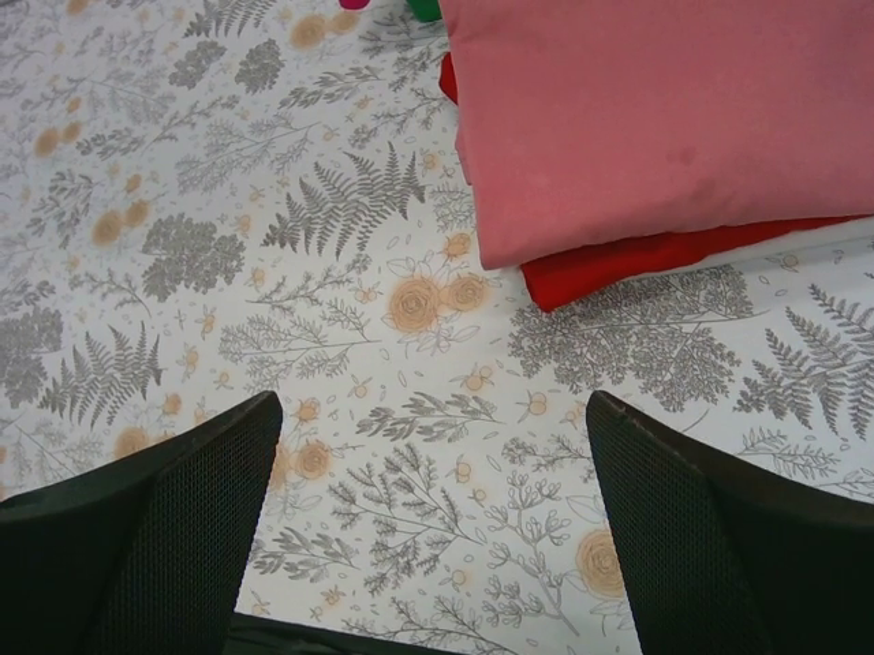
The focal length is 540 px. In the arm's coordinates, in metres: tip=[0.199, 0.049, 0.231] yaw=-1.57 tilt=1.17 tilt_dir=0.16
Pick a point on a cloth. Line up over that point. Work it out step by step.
Cloth: pixel (626, 119)
Going straight down, the gripper lands at: (555, 447)
Error right in the image: about 0.061 m
Error up in the image: about 0.172 m
Image right, in the arm's axes = (cos(yaw), sin(yaw)) = (cos(-1.57), sin(-1.57)) = (0.001, -1.000)
Image up, in the arm's axes = (-sin(yaw), cos(yaw)) = (1.000, 0.001)
Move = error right * image right + error up * image up = 0.061 * (0.001, -1.000) + 0.172 * (1.000, 0.001) = (0.172, -0.061) m
Target = tip + move = (0.199, 0.049) + (0.172, -0.061) = (0.371, -0.012) m
Distance to move = sqrt(0.172^2 + (-0.061)^2) = 0.182 m
Lined up before the move (within 0.02 m)? 0.182 >= 0.02, so no
